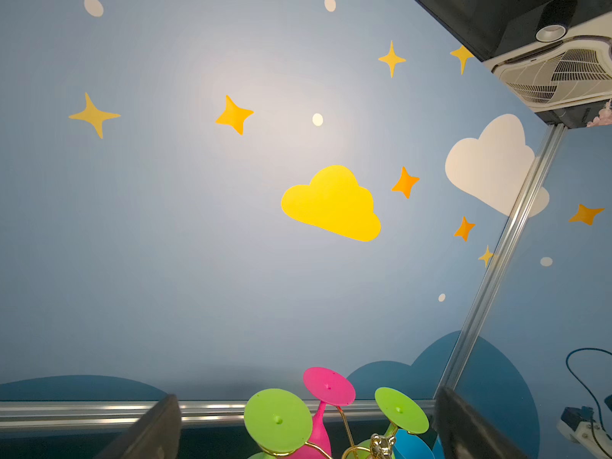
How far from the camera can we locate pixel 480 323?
790 millimetres

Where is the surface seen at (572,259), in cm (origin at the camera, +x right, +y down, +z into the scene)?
(67.8, 7.2, 65.4)

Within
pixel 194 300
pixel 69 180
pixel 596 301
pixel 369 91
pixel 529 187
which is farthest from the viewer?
pixel 529 187

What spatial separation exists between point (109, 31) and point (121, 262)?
323mm

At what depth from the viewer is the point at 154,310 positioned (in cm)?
47.8

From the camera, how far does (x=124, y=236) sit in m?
0.442

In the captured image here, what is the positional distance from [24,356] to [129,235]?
261mm

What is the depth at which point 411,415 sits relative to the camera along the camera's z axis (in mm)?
326

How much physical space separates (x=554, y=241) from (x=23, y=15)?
3.690ft

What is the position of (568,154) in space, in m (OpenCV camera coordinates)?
(0.714, -0.188, 0.726)

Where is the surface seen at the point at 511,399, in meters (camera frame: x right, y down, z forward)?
(0.569, 0.439, 0.676)

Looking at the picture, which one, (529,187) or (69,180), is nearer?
(69,180)

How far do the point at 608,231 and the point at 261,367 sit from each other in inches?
34.41

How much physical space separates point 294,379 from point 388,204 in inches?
18.16

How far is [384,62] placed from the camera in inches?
21.31

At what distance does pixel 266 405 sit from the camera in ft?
0.888

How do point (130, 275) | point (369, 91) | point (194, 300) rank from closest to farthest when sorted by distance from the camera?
point (130, 275)
point (194, 300)
point (369, 91)

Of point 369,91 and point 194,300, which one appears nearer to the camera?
point 194,300

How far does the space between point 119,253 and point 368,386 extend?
0.694 metres

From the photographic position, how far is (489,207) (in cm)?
74.1

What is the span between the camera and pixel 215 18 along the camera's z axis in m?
0.432

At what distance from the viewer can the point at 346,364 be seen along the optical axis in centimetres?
66.9

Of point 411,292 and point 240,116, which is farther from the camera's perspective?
point 411,292
